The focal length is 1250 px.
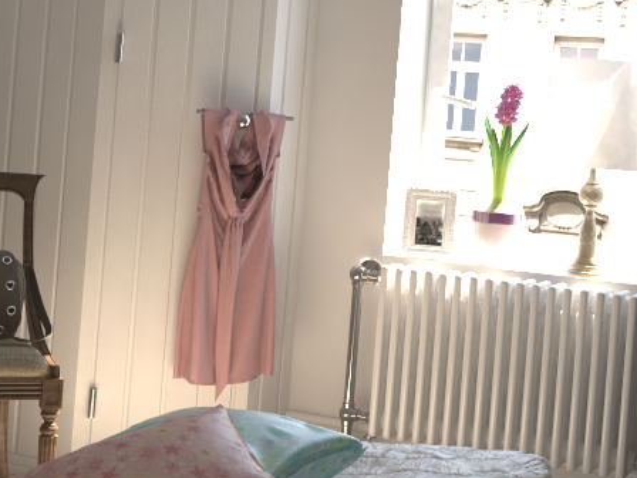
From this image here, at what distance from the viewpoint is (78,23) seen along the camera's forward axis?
144 inches

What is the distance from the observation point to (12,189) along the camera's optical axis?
353cm

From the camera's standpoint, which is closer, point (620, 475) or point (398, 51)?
point (620, 475)

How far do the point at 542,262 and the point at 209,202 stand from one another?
1.10m

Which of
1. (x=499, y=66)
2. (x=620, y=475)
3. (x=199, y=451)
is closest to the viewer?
(x=199, y=451)

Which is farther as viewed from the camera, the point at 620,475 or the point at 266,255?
the point at 266,255

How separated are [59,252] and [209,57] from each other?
28.3 inches

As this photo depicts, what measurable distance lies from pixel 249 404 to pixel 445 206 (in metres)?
0.86

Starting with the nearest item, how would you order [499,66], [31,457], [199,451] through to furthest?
[199,451]
[31,457]
[499,66]

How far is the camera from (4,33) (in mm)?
3782

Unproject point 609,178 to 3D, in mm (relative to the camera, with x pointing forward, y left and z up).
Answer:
(3912, -919, 190)

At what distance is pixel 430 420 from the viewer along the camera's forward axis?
377cm

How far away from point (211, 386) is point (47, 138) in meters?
0.88

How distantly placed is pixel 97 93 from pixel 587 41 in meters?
1.53

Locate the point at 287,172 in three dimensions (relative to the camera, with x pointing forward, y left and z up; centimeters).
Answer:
(397, 10, 21)

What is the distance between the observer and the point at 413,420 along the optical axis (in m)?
3.84

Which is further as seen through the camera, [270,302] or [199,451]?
[270,302]

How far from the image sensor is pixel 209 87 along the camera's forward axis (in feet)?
12.3

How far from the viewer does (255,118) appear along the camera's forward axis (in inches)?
148

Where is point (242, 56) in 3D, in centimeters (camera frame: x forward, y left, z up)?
(377, 23, 55)

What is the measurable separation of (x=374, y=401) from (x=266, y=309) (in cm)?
43

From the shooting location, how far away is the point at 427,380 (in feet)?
12.5

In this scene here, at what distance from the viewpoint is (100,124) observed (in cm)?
366
